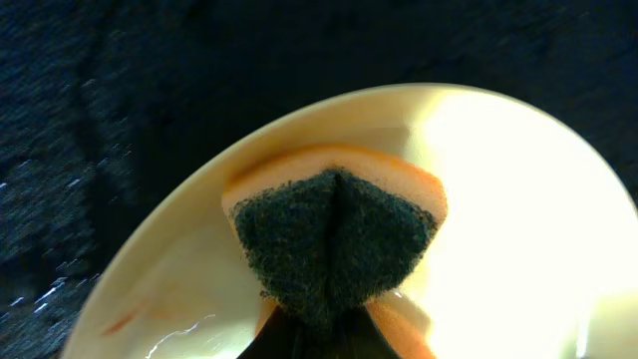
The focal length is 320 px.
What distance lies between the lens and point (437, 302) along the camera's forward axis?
0.11 meters

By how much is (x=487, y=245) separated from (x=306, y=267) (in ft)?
0.25

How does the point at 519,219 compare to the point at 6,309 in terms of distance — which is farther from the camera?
the point at 519,219

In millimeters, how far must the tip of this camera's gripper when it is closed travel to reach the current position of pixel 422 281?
37

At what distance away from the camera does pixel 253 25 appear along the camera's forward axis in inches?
3.47

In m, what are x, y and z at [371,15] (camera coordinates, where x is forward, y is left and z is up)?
(0.096, -0.015, 0.049)

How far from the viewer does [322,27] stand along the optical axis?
9.3 cm

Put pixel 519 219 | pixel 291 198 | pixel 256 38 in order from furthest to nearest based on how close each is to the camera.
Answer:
pixel 519 219 > pixel 256 38 > pixel 291 198

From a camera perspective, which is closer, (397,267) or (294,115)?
(397,267)

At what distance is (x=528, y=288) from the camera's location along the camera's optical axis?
120 mm

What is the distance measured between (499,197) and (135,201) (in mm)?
112

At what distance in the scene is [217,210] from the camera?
8.6 centimetres

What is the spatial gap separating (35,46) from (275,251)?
7.5cm

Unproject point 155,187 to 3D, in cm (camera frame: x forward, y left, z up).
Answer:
(8.7, 4.5, -0.2)

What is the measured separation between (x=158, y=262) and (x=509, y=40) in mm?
130

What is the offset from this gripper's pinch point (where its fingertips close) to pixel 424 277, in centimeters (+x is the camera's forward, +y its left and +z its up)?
(1.3, -3.5, 0.1)

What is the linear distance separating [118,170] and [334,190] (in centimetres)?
5.8

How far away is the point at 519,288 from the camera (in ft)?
0.39

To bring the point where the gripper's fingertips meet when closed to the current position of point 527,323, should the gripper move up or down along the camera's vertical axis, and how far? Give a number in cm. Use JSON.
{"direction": "down", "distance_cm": 2.1}

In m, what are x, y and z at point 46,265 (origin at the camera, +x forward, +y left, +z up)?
(0.082, 0.070, -0.022)

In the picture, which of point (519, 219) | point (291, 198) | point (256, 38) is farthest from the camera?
point (519, 219)

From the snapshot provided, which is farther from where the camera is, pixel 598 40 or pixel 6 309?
pixel 598 40

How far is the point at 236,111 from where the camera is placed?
9.0 centimetres

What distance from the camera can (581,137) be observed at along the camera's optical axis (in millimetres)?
123

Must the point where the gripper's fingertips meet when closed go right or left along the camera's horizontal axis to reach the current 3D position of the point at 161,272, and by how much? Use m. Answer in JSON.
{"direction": "left", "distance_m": 0.042}

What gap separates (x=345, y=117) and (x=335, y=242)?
0.04m

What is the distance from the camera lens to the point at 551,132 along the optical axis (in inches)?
4.21
